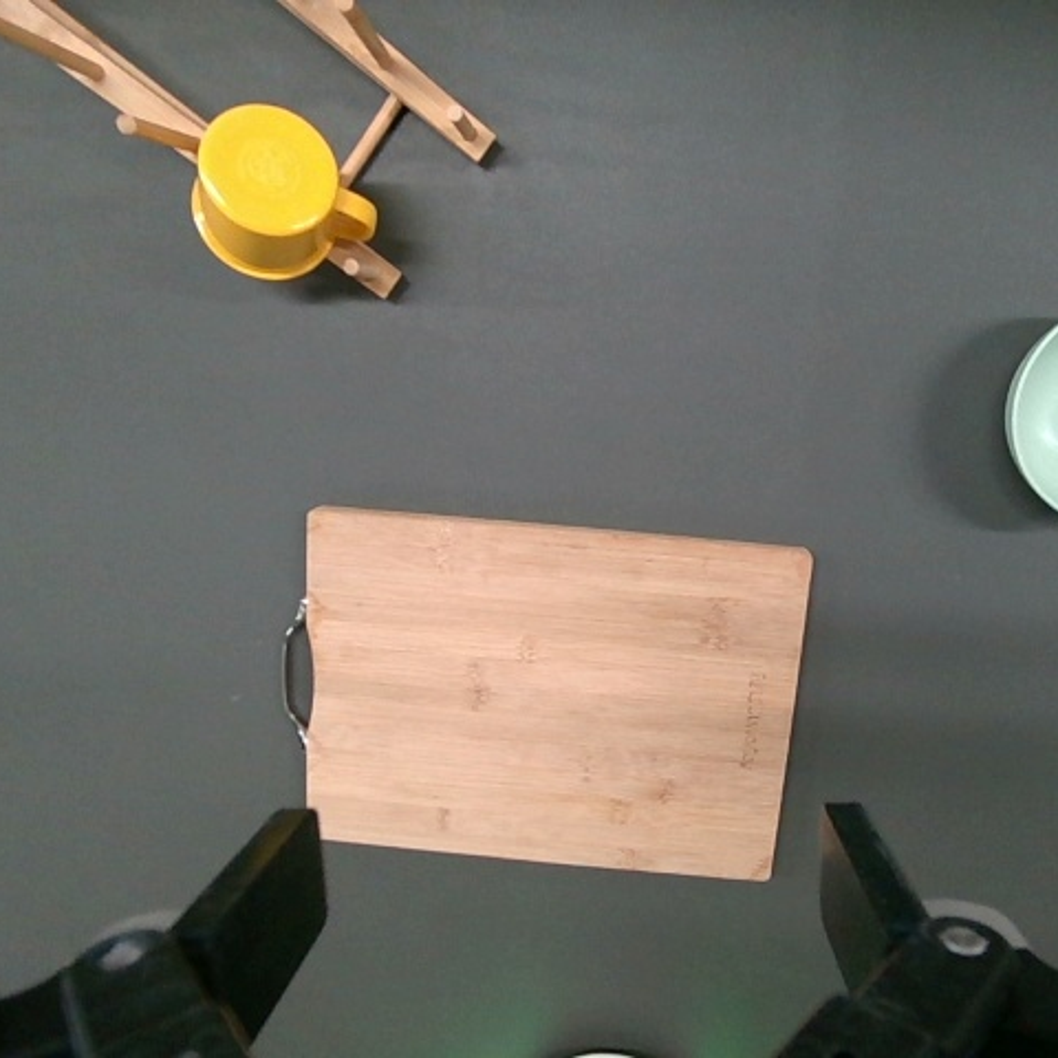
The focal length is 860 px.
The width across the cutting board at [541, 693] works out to thirty-three centimetres.
